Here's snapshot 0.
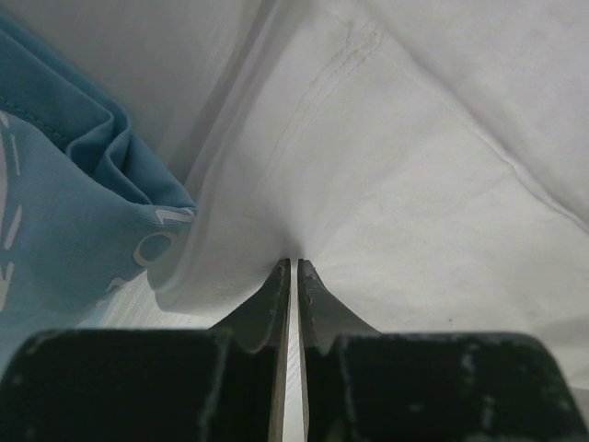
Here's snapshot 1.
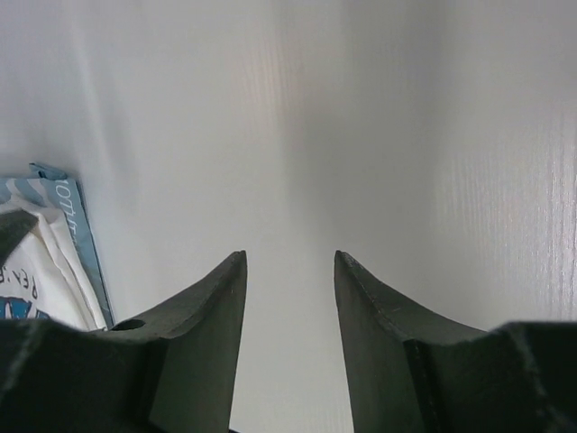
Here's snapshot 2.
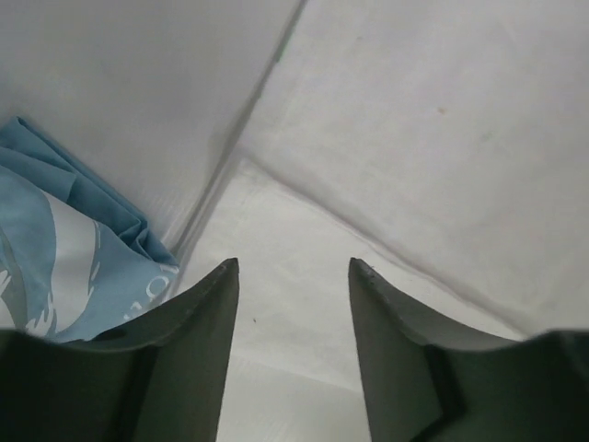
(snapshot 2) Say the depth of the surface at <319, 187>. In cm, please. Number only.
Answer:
23
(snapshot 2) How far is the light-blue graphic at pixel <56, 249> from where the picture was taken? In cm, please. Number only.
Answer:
17
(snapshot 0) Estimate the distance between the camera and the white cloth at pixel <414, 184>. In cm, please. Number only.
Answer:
15
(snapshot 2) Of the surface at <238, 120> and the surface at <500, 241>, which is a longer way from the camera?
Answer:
surface at <500, 241>
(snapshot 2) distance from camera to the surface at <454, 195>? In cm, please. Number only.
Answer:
27
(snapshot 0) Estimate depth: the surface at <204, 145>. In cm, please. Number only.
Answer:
12
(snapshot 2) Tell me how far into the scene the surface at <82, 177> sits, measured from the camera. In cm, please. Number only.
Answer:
19
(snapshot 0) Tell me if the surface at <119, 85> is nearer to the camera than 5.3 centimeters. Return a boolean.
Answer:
False
